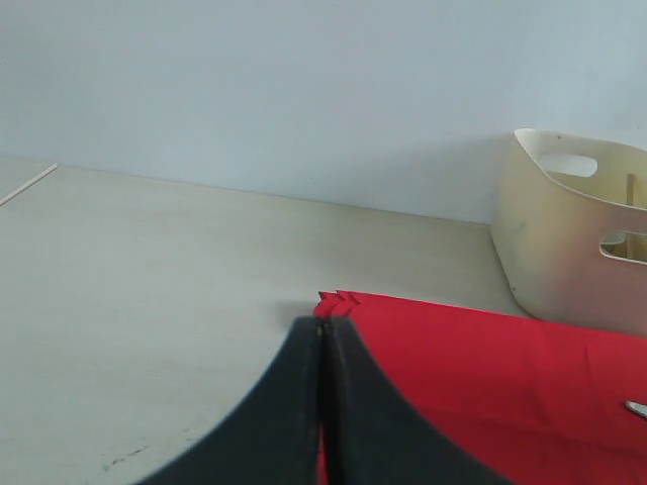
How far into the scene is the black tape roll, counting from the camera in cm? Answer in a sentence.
I don't see a black tape roll.
Find a cream bin. Give the pixel, then the depth in cm.
(x=581, y=237), 45.7 centimetres
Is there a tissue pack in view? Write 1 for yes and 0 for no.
0
